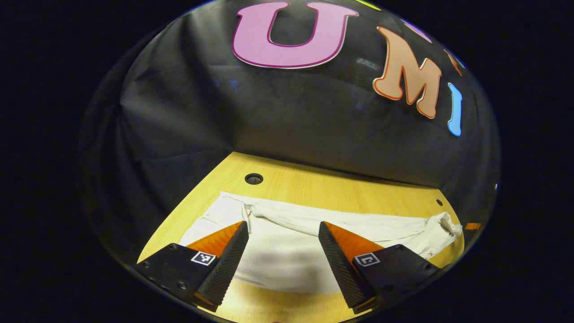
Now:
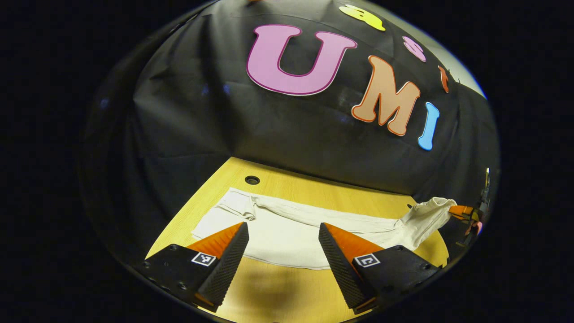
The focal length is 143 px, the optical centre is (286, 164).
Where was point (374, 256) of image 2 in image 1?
on the gripper
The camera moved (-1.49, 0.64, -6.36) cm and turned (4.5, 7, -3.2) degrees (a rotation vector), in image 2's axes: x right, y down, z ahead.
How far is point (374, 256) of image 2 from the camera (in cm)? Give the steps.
Same point in image 1: it moves with the camera, so can't triangulate
Estimated depth ≈ 5.8 cm
